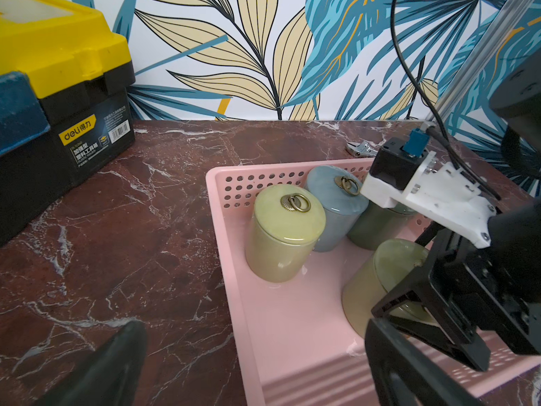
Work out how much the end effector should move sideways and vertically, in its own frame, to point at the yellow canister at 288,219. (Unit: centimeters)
right: 3 cm; down: 4 cm
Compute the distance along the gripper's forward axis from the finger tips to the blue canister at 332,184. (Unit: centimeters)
~20 cm
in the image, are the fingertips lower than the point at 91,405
no
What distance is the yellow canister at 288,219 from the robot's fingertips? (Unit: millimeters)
~146 mm
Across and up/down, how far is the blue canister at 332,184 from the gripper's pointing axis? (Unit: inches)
right: 4 in; down: 1 in
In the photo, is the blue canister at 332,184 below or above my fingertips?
above
